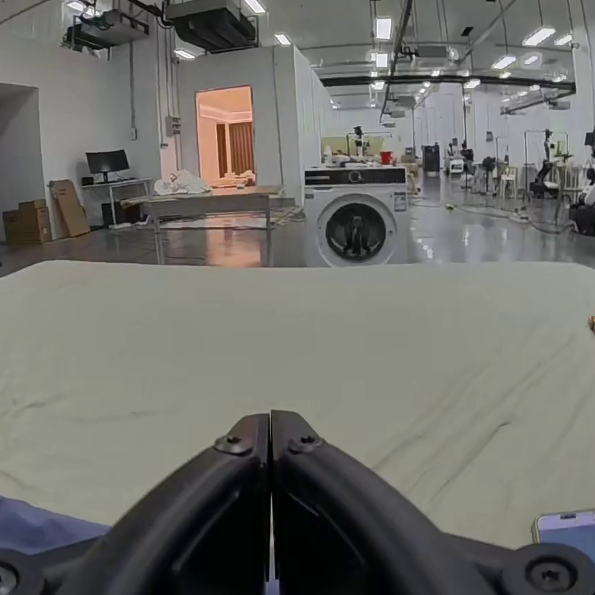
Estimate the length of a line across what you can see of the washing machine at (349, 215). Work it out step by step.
Real size ≈ 58.8 cm
Edges: (305, 216), (406, 214)
Size in the image = √((406 - 305)² + (216 - 214)²) = 101 px
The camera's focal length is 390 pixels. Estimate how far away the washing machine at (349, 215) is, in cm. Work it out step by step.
Distance = focal length × real size / size in the image = 390 × 58.8 / 101 = 227.0 cm
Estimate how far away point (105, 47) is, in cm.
640.7
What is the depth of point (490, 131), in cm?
752.0
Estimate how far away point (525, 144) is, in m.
7.168
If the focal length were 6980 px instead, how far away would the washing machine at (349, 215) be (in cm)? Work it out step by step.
Distance = focal length × real size / size in the image = 6980 × 58.8 / 101 = 4063.6 cm
